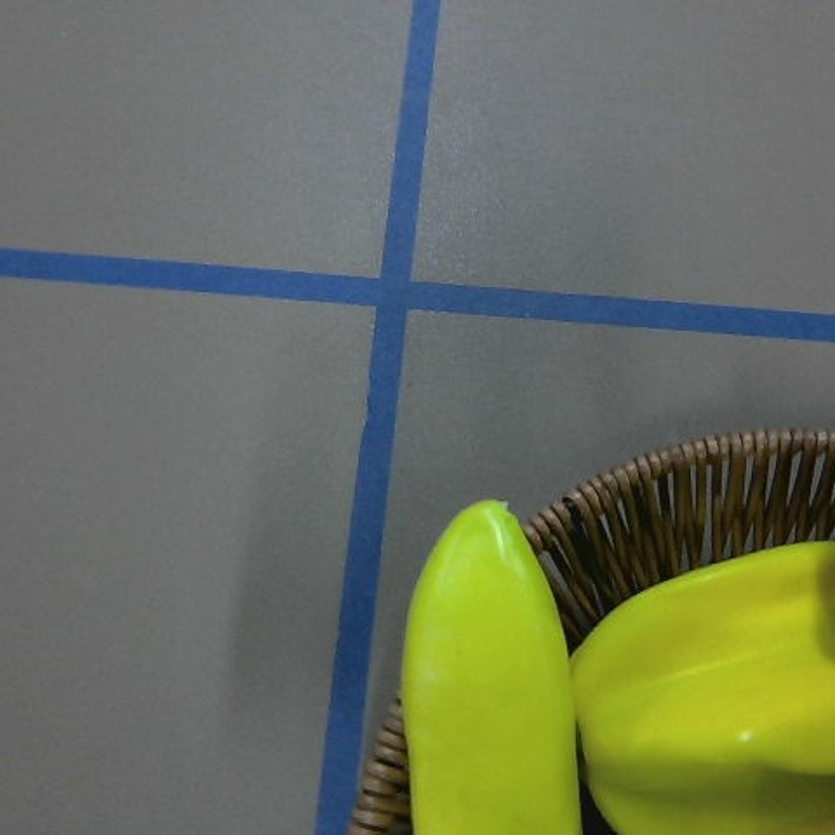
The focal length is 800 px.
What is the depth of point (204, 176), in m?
0.28
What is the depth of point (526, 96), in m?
0.29
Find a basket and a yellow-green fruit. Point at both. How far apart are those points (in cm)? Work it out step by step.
Basket: pixel (688, 505), depth ≈ 21.6 cm
Yellow-green fruit: pixel (487, 703), depth ≈ 16.3 cm
Gap across the image ≈ 6.5 cm
Depth gap = 21.6 - 16.3 = 5.3 cm
Distance = sqrt(gap across the image^2 + depth gap^2) = sqrt(6.5^2 + 5.3^2) = 8.4 cm
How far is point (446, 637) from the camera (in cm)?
16.7
